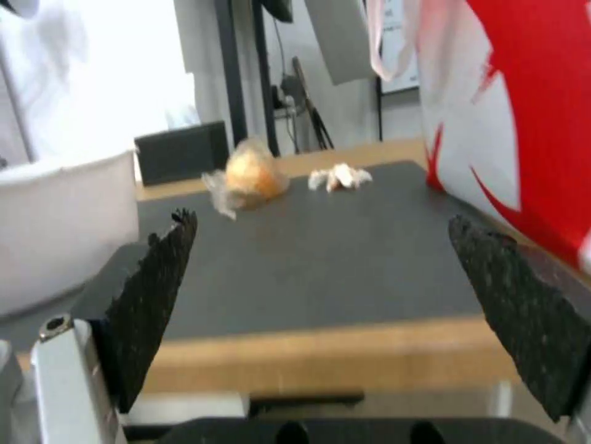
The distance from the camera to pixel 354,274 is 264 mm.
Pixel 169,374 sits 217 mm from the camera.
Pixel 235,236 lies at roughly 375 mm from the camera.
Looking through the camera, pixel 223,384 is about 213 mm away.
Pixel 88,68 is at a depth of 842 mm.
